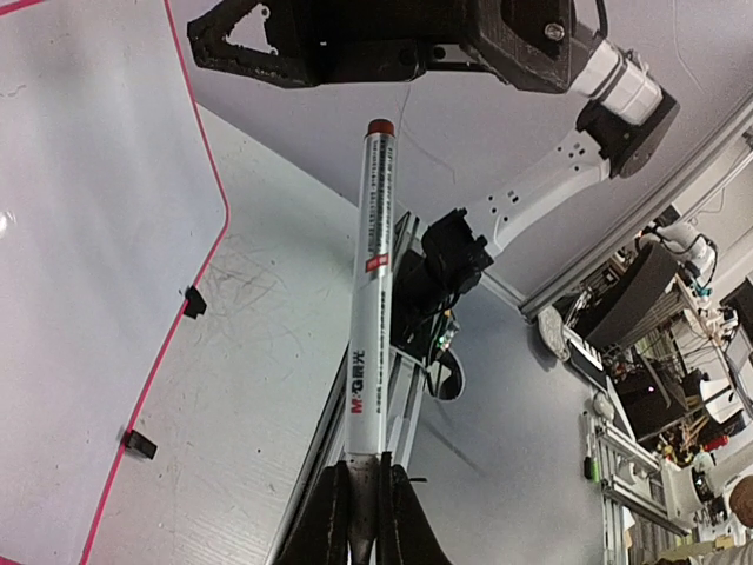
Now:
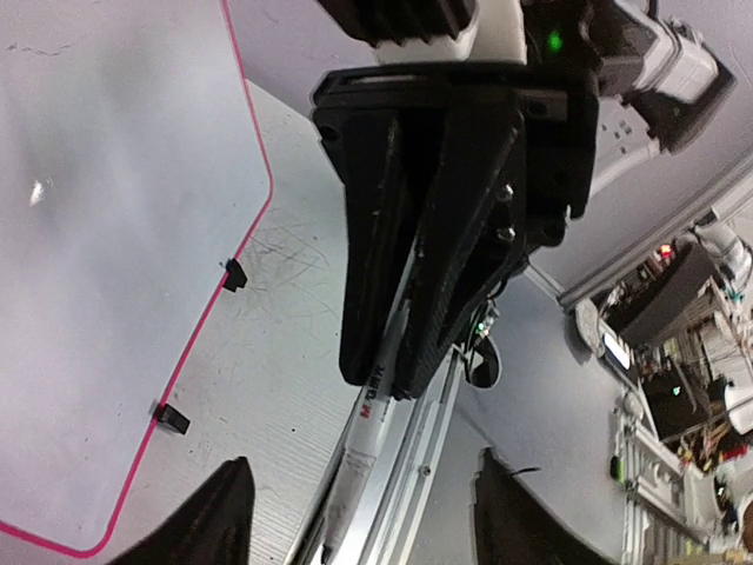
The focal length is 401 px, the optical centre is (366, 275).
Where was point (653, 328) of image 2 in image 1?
[621, 329]
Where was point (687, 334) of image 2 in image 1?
[658, 332]
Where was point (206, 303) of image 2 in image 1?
[167, 330]
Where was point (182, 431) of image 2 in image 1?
[150, 456]
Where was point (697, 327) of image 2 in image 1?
[666, 324]
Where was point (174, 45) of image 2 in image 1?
[127, 79]
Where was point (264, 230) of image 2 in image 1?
[221, 256]
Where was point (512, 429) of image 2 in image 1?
[479, 438]
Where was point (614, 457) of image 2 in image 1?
[587, 458]
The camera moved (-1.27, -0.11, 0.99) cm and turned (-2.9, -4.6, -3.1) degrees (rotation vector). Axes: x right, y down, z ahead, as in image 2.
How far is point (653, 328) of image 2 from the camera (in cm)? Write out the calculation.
In image 1: (621, 329)
Lens distortion: too large to triangulate
Depth ≈ 106.2 cm
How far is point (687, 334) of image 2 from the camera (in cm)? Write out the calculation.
In image 1: (658, 332)
Lens distortion: too large to triangulate
Depth ≈ 262.5 cm
